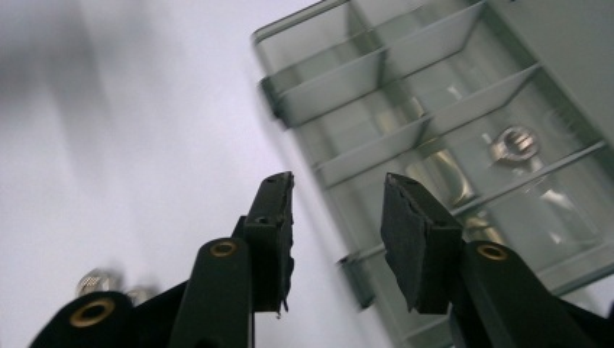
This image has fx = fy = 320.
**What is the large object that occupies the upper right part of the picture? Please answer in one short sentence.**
It is a transparent box divided into compartments.

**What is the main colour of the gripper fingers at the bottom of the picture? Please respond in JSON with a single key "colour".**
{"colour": "black"}

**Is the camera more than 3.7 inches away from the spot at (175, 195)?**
Yes

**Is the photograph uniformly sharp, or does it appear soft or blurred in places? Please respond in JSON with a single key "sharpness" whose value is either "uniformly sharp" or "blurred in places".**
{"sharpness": "blurred in places"}

